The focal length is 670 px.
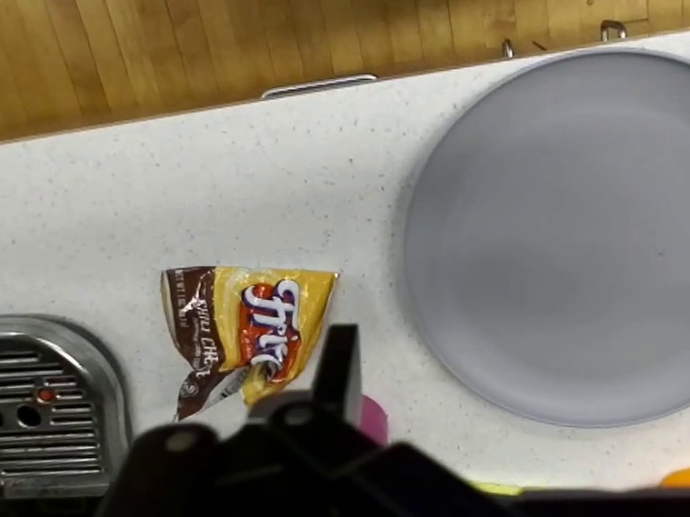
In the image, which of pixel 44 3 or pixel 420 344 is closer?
pixel 420 344

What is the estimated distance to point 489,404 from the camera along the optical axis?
491 millimetres

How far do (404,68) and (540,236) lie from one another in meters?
0.921

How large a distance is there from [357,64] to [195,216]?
89.2 cm

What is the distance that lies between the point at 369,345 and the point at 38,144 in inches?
10.75

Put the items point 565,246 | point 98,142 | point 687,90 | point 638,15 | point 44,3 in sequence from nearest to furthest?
point 687,90 < point 565,246 < point 98,142 < point 638,15 < point 44,3

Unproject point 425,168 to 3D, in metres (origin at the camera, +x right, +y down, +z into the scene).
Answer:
(0.054, -0.060, 0.442)

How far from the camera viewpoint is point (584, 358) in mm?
460

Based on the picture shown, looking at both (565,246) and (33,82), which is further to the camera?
(33,82)

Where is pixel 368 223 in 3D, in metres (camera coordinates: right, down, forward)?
(0.017, -0.024, 0.465)

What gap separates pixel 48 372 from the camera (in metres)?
0.499

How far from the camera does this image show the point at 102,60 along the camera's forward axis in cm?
139.5

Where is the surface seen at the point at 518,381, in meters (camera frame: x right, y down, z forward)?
(0.127, 0.090, 0.476)

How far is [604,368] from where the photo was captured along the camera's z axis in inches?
18.09

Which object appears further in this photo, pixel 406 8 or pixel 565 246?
pixel 406 8

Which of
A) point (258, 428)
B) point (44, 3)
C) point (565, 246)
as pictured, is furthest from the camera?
point (44, 3)

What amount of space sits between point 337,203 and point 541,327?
0.550 ft

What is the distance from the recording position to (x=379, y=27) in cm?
126.9

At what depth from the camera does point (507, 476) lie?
506 millimetres

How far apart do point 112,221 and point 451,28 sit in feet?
3.014

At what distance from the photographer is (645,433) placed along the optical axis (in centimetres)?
47.3

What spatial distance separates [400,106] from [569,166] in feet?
0.383

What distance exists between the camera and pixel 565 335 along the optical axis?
458 mm
